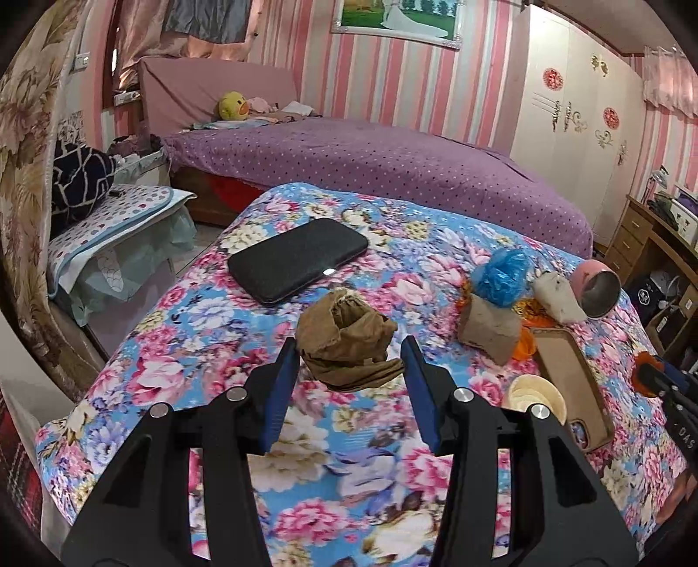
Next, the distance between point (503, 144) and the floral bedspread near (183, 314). Approx. 2729 millimeters
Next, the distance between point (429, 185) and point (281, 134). Approx. 742 millimeters
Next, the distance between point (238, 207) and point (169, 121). Approx. 760 millimeters
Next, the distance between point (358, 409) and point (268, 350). Approx. 80 millimeters
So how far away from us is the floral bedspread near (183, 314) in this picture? Approx. 205 millimeters
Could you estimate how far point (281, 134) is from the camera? Approx. 1129 millimeters
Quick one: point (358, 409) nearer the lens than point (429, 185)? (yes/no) Yes
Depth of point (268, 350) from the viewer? Approx. 194 millimeters
